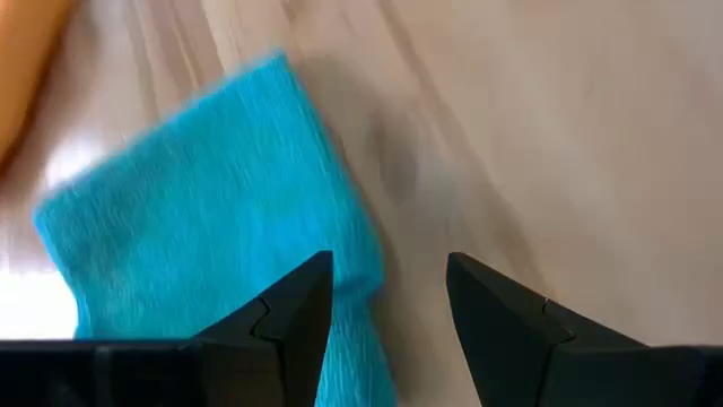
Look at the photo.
The off-center distance of the orange towel at pixel 31,17 from the gripper centerline is 21.8cm left.
The forward offset of the teal towel at pixel 186,224 from the gripper's fingertips along the gripper's axis is 5.9cm.
Relative to the jaws, the side-to-side position of the teal towel at pixel 186,224 is 9.2cm left.
The along-axis distance from the fingertips to the orange towel at pixel 31,17 works out to 15.5cm.
